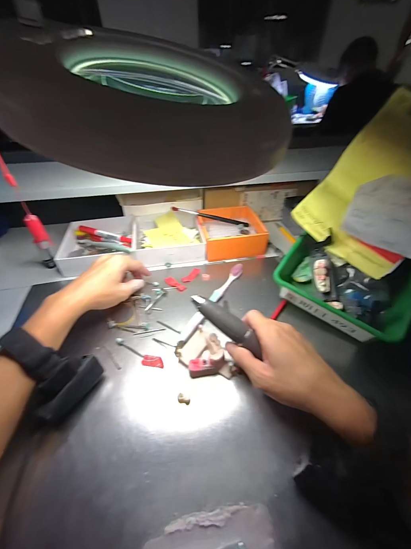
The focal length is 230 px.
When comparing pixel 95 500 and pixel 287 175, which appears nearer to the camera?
pixel 95 500

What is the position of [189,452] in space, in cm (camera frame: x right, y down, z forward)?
(-1.6, 17.3, 23.1)

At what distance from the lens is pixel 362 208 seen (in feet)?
1.042

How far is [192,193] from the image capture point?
57.6 centimetres

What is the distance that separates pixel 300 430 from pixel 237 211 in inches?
15.94

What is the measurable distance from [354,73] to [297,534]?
1.832m

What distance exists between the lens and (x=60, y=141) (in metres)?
0.127

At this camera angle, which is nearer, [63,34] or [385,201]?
[63,34]

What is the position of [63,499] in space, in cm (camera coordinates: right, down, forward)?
(-12.4, 19.5, 20.6)

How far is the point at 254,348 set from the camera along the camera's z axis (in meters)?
0.258

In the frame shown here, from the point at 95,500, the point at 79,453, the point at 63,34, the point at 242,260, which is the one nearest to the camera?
the point at 63,34

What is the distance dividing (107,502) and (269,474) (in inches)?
5.76

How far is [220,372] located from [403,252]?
284mm

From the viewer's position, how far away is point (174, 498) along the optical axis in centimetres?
20.9

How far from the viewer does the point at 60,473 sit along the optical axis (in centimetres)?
21.8

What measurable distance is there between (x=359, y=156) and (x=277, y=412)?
33.0 centimetres

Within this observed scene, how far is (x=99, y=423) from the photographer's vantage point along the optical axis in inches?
9.94

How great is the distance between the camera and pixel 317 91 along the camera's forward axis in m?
1.609

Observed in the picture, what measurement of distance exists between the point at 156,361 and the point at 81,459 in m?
0.113

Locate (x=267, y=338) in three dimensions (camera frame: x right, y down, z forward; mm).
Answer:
(63, 66, 241)

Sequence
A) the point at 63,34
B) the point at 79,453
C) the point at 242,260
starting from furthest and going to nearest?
the point at 242,260 > the point at 79,453 > the point at 63,34

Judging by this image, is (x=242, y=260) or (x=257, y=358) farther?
(x=242, y=260)

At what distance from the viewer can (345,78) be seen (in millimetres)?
1322
